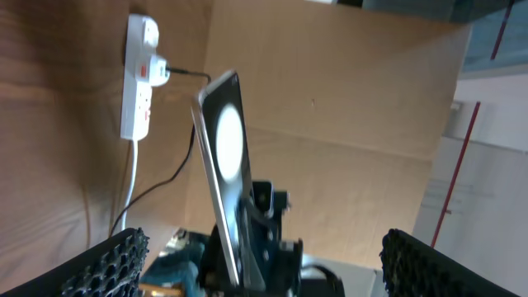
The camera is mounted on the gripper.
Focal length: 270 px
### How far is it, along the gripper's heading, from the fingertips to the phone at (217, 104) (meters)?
In the gripper's forward direction, the gap from the tips to the phone at (217, 104) measures 0.098 m.

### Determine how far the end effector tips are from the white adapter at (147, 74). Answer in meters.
The Euclidean distance from the gripper fingertips to the white adapter at (147, 74) is 0.409 m.

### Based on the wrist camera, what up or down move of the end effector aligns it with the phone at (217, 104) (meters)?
In the gripper's frame, the phone at (217, 104) sits relative to its pointing line, up or down, at 0.021 m up.

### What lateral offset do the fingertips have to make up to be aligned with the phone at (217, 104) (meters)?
In the left-right direction, the phone at (217, 104) is displaced from the claw by 0.031 m to the left.

